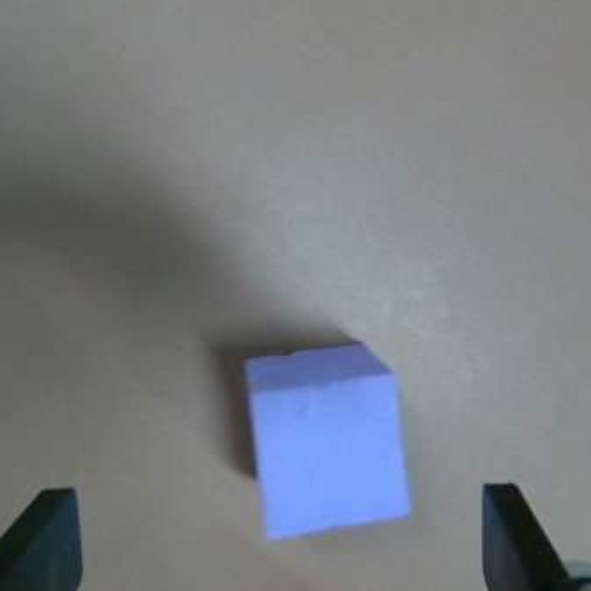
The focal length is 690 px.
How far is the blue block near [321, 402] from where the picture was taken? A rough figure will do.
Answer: About 27 cm
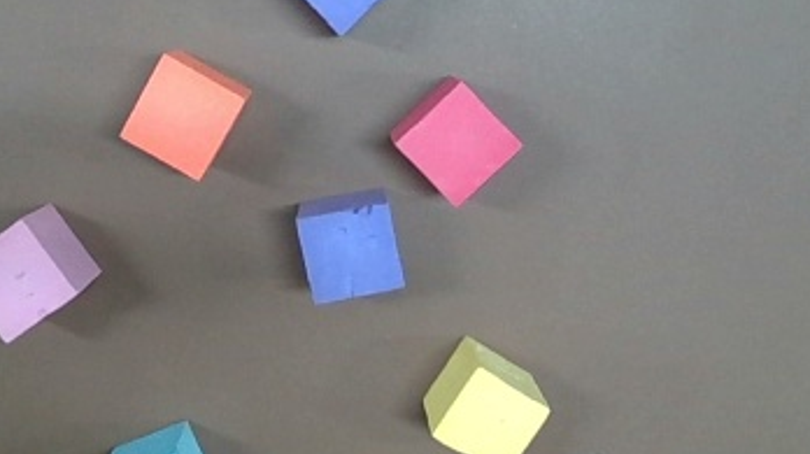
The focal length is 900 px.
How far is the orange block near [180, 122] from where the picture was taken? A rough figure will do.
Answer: About 58 cm
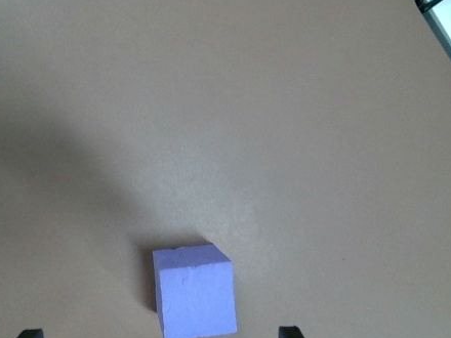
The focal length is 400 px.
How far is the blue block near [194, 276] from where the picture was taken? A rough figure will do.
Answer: About 31 cm
